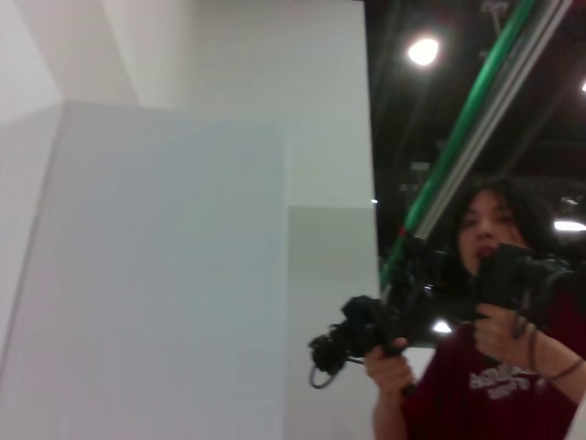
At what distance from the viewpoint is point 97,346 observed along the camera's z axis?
783mm

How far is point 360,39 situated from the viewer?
2.51m

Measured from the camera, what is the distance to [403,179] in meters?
5.58

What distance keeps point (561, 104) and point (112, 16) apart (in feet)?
12.01

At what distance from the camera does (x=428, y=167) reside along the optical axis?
5275 mm

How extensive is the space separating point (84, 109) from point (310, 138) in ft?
4.39

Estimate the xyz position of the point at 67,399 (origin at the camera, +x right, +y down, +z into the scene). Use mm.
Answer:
(-291, 235, 746)

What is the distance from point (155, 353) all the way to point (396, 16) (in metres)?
3.34

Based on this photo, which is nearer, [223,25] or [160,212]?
[160,212]

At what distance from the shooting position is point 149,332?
801mm

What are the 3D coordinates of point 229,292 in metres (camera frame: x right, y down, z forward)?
(-0.087, 0.107, 0.844)

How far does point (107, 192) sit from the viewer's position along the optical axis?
2.939 feet

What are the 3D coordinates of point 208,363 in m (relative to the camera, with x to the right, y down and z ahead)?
(-0.110, 0.199, 0.788)

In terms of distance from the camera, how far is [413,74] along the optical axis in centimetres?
411.4

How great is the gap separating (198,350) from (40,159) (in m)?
0.38

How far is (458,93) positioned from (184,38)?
257.5 cm

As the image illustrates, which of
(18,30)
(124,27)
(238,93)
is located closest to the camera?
(18,30)

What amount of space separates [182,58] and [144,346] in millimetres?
1705

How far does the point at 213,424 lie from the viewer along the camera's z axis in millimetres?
749

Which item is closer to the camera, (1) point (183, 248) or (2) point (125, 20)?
(1) point (183, 248)

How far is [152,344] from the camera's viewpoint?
0.79 metres

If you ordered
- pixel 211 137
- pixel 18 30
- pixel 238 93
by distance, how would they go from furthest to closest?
1. pixel 238 93
2. pixel 211 137
3. pixel 18 30

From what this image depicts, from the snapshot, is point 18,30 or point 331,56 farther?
point 331,56
